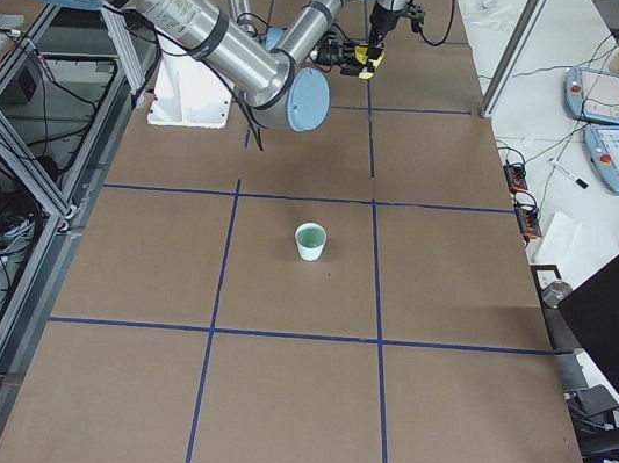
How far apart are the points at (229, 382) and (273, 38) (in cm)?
92.3
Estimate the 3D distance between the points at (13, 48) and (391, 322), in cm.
176.6
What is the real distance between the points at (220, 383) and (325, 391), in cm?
23.5
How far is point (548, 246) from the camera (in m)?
1.26
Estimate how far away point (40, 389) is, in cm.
94.6
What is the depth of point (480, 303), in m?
1.06
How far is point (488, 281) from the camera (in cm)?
109.4
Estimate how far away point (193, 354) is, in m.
0.99
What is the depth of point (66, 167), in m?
2.25
